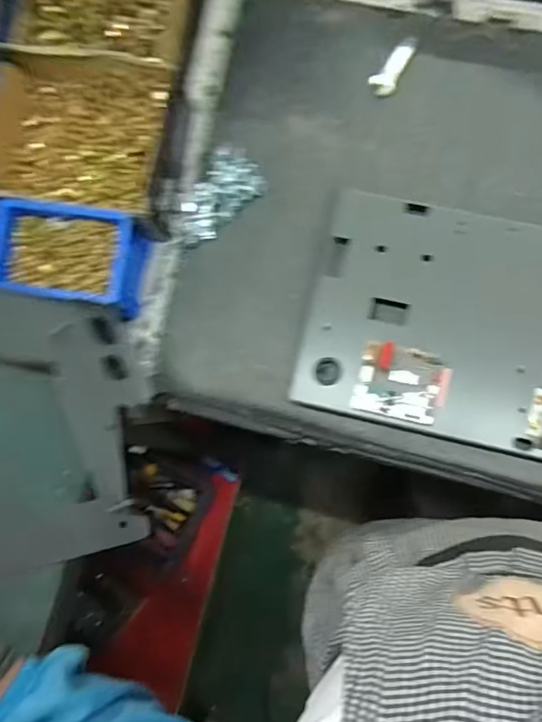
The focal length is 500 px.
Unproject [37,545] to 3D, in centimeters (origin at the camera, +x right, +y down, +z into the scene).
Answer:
(-20.7, 17.6, 48.7)

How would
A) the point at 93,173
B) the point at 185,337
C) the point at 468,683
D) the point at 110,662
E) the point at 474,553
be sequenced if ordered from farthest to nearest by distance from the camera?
the point at 110,662, the point at 93,173, the point at 185,337, the point at 474,553, the point at 468,683

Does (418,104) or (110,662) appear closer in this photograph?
(418,104)

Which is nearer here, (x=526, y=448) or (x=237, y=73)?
(x=526, y=448)

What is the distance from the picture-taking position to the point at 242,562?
1.225 m

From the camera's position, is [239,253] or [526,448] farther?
[239,253]

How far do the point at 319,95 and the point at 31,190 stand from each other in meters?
0.349

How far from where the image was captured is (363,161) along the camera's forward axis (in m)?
0.607

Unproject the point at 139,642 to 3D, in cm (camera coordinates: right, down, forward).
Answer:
(-27.2, 60.1, 103.4)

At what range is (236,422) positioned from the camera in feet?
1.902

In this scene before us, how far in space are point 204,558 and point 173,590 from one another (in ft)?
0.304

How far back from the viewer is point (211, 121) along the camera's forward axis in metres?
0.689

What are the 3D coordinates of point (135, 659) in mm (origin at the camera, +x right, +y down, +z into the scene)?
(-280, 634, 1027)

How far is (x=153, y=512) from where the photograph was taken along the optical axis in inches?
41.08

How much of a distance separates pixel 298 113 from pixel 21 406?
447mm

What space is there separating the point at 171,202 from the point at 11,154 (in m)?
0.193

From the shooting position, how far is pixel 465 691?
177mm

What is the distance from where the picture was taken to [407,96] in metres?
0.611

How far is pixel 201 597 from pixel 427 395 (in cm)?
79.3

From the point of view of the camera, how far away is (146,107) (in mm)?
683

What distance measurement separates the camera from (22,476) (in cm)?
49.0

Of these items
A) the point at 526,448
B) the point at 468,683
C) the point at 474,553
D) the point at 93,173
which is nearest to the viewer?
the point at 468,683

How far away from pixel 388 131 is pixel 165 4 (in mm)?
306
